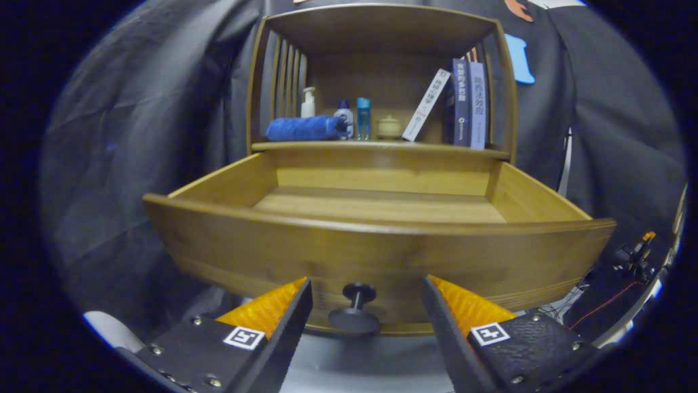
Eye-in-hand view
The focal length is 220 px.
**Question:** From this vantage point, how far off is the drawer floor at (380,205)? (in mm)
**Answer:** 419 millimeters

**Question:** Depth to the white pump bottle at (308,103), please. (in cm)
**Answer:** 61.4 centimeters

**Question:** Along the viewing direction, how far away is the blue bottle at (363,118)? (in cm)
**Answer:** 62.6 centimeters

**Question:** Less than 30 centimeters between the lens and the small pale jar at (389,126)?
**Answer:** no

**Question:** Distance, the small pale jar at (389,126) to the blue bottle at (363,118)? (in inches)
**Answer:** 3.4 inches

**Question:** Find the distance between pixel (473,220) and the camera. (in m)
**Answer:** 0.350 meters

